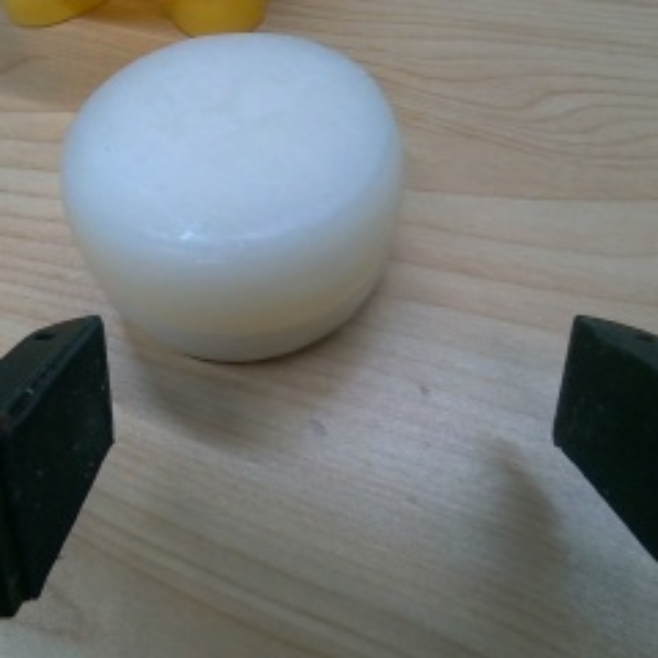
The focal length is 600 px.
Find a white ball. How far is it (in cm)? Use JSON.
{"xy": [234, 149], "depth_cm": 10.4}
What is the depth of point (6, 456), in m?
0.064
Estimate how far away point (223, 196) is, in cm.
9.9
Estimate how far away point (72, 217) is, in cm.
10.6
